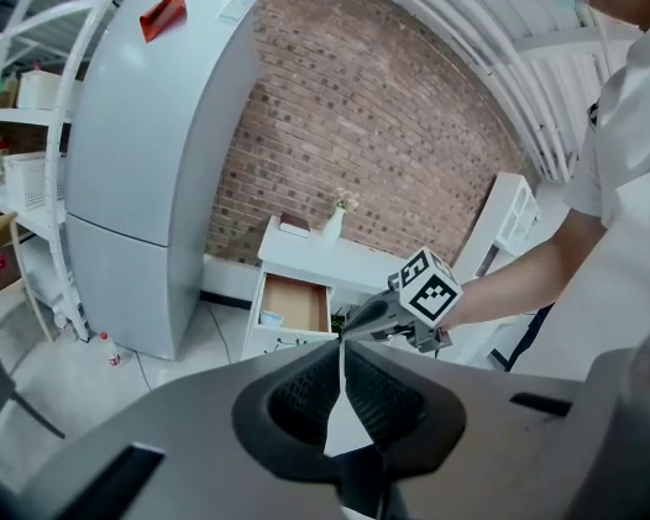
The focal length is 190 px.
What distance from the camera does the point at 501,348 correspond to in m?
1.931

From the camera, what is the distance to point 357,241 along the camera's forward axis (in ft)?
5.195

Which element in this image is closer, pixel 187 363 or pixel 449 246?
pixel 187 363

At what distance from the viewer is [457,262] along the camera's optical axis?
1.854m

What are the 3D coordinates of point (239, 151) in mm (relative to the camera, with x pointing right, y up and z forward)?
(-584, 711, 1090)

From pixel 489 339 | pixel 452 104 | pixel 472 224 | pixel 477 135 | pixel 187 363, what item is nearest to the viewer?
pixel 187 363

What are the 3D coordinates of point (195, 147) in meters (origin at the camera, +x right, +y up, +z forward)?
(-0.500, 0.416, 0.578)

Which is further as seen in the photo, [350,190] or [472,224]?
[472,224]

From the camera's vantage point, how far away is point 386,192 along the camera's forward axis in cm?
142.6

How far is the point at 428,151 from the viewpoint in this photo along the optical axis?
132.0cm

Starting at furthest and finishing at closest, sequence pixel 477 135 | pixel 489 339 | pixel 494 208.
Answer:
pixel 489 339 → pixel 494 208 → pixel 477 135

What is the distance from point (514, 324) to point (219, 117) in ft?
12.156

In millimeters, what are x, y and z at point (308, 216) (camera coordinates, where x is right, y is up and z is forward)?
(-129, 327, 1396)

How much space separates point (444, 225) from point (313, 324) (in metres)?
1.678

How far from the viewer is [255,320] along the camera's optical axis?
695 mm

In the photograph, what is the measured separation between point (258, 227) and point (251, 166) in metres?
0.441

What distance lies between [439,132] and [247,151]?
156.9 centimetres

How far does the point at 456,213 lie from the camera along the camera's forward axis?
167.5 cm

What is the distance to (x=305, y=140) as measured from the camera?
1141 mm

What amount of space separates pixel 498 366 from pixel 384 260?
2.631 meters

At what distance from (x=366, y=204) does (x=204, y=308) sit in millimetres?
1561

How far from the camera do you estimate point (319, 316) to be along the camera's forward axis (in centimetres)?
94.2

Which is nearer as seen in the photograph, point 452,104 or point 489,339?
point 452,104
